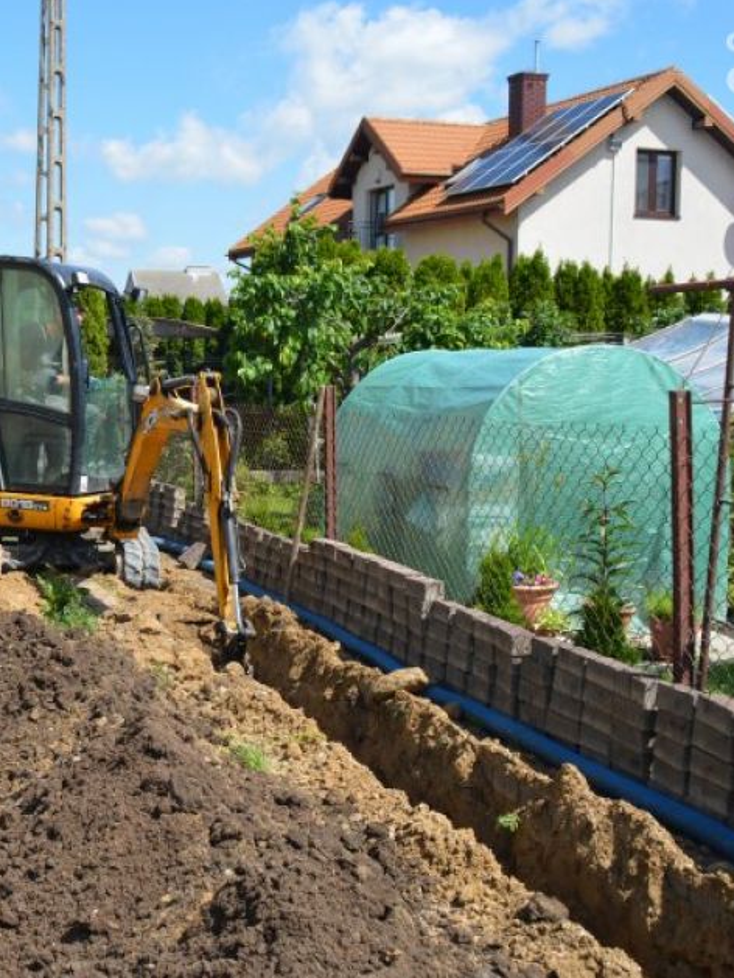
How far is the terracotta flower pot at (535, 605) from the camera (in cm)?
825.8
